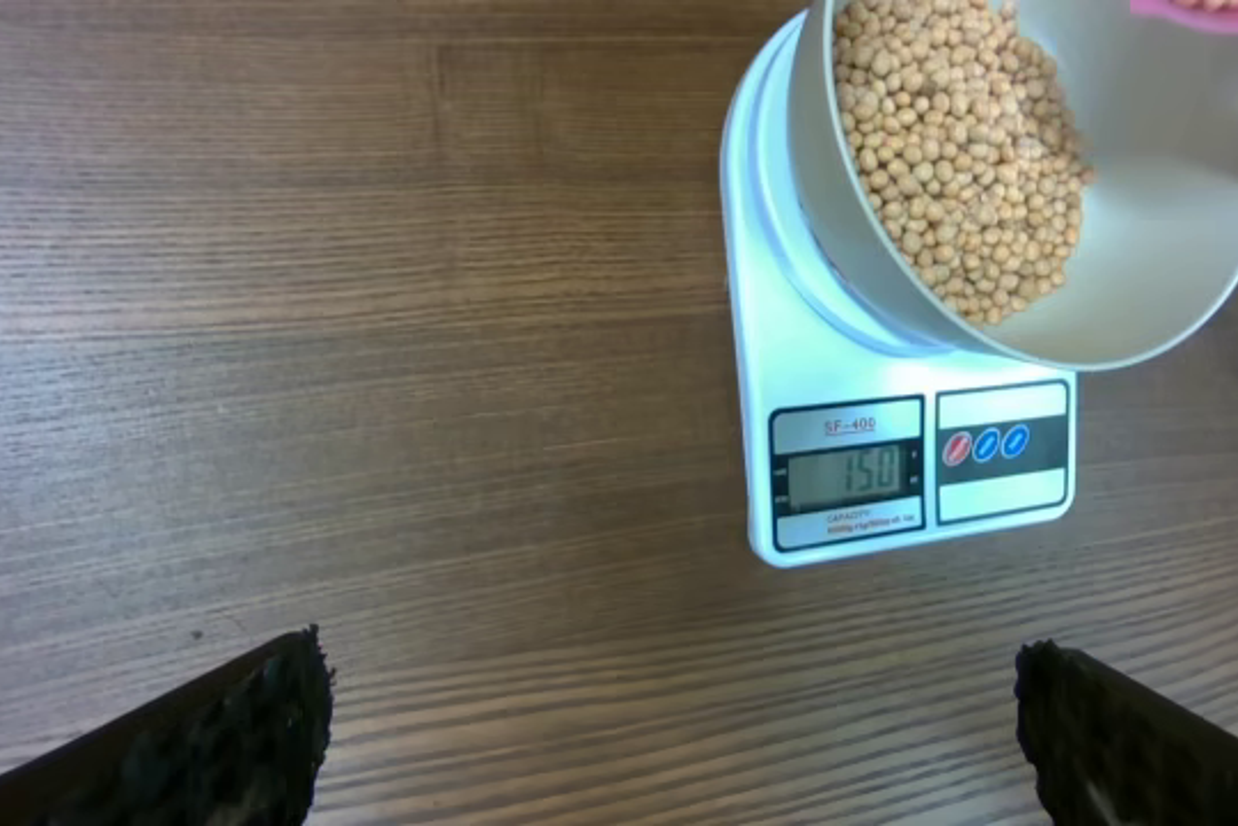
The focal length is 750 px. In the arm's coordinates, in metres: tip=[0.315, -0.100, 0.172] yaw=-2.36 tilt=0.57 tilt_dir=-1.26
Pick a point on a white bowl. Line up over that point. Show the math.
White bowl: pixel (1172, 88)
Spot straight below the gripper: (550, 528)
Offset right in the image ≈ 0.211 m
Offset up in the image ≈ 0.158 m
Image right, in the arm's axes = (cos(yaw), sin(yaw)) = (cos(-2.36), sin(-2.36)) = (-0.710, -0.704)
Image up, in the arm's axes = (-sin(yaw), cos(yaw)) = (0.704, -0.710)
Move = offset right · image right + offset up · image up = 0.211 · (-0.710, -0.704) + 0.158 · (0.704, -0.710) = (-0.039, -0.261) m
Target = tip + move = (0.315, -0.100) + (-0.039, -0.261) = (0.276, -0.361) m
Distance to move = √((-0.039)² + (-0.261)²) = 0.264 m
Already lined up (within 0.02 m)? 0.264 ≥ 0.02, so no
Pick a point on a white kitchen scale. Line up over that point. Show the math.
White kitchen scale: pixel (906, 437)
Spot straight below the gripper: (550, 528)
Offset right in the image ≈ 0.136 m
Offset up in the image ≈ 0.034 m
Image right, in the arm's axes = (cos(yaw), sin(yaw)) = (cos(-2.36), sin(-2.36)) = (-0.710, -0.704)
Image up, in the arm's axes = (-sin(yaw), cos(yaw)) = (0.704, -0.710)
Move = offset right · image right + offset up · image up = 0.136 · (-0.710, -0.704) + 0.034 · (0.704, -0.710) = (-0.073, -0.120) m
Target = tip + move = (0.315, -0.100) + (-0.073, -0.120) = (0.242, -0.220) m
Distance to move = √((-0.073)² + (-0.120)²) = 0.140 m
Already lined up (within 0.02 m)? 0.140 ≥ 0.02, so no
